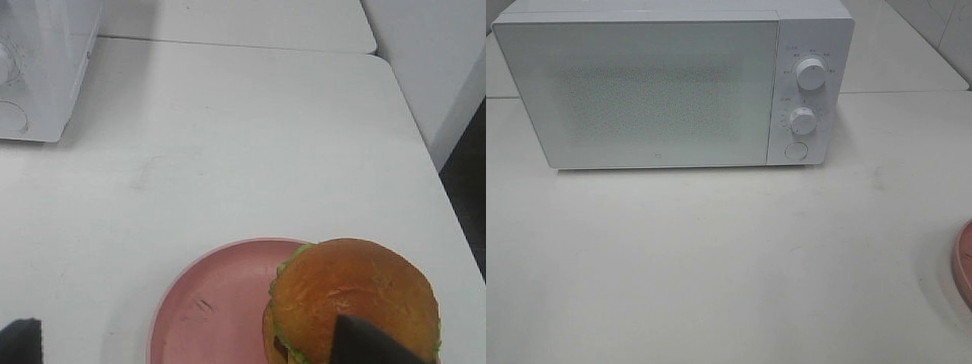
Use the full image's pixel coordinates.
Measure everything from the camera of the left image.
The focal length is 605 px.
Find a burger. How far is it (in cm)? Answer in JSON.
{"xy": [356, 304], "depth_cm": 27.7}
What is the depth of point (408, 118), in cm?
58.4
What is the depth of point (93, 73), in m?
0.617
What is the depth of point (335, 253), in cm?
29.8
